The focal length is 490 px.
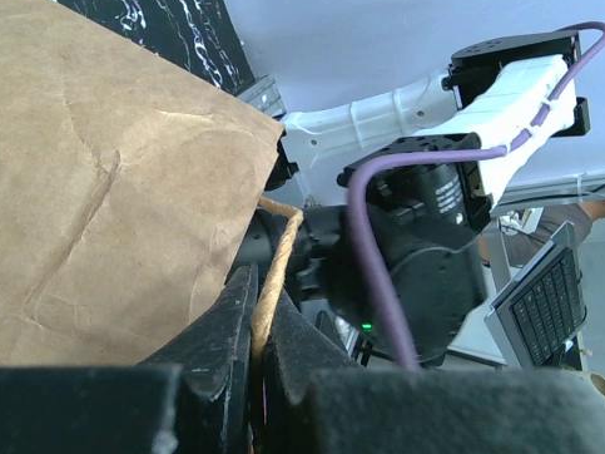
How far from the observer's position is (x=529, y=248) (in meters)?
0.87

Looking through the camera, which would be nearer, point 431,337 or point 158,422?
point 158,422

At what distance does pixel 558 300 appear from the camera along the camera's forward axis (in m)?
0.83

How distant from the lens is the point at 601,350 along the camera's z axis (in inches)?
111.60

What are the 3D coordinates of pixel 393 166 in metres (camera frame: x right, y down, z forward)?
(0.053, -0.036, 0.294)

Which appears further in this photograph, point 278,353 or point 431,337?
point 431,337

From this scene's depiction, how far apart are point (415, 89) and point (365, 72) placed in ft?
1.02

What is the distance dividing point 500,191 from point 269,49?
592 millimetres

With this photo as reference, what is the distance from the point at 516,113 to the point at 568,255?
477mm

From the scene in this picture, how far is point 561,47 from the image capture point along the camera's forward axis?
433mm

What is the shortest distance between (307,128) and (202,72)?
0.23m

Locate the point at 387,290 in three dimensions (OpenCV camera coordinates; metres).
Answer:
(0.036, 0.027, 0.216)

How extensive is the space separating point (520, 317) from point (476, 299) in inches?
23.98

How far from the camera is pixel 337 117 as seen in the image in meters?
0.55

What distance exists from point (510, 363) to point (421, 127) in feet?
1.72

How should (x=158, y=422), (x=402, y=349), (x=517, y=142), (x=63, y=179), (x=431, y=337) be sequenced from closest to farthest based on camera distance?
(x=158, y=422) → (x=63, y=179) → (x=402, y=349) → (x=431, y=337) → (x=517, y=142)

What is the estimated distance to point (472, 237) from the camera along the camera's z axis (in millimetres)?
240

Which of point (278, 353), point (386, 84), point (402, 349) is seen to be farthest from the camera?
point (386, 84)

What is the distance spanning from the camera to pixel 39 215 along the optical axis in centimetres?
13.2

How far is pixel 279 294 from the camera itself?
4.53 inches

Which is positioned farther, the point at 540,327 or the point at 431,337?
the point at 540,327

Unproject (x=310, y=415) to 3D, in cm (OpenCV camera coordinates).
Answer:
(0.0, 1.2, 3.3)

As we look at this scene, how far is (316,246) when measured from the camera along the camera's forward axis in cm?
26.8
